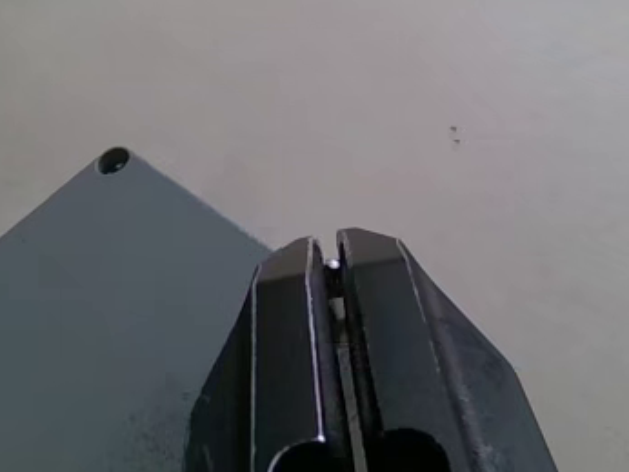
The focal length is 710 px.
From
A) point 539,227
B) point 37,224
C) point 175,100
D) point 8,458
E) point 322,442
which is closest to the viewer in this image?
point 322,442

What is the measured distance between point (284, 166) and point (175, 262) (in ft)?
0.26

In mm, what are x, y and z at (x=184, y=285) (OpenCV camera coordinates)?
(-23, 9, 124)

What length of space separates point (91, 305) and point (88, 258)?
1.1 centimetres

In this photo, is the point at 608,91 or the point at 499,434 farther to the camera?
the point at 608,91

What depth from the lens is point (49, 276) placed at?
0.426ft

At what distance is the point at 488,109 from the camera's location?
204 mm

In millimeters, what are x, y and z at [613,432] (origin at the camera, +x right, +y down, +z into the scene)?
(59, 39, 145)

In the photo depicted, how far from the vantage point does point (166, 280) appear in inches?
4.94

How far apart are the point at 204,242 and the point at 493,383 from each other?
0.234 ft

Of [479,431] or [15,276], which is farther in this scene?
[15,276]

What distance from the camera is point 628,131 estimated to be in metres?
0.19

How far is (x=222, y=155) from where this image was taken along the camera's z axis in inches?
8.18

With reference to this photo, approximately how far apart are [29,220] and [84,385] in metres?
0.04

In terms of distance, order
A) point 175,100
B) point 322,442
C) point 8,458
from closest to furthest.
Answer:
point 322,442 < point 8,458 < point 175,100

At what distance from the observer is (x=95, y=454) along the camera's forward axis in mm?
107

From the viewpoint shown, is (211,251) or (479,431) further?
(211,251)

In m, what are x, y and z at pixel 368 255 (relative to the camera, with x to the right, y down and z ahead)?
(0.007, 0.002, 0.090)

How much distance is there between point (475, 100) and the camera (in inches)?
8.13

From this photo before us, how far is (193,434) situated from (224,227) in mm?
63

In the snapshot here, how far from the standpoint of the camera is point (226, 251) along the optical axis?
0.420ft

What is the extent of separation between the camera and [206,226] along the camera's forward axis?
0.13m

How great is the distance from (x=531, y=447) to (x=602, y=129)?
0.490ft
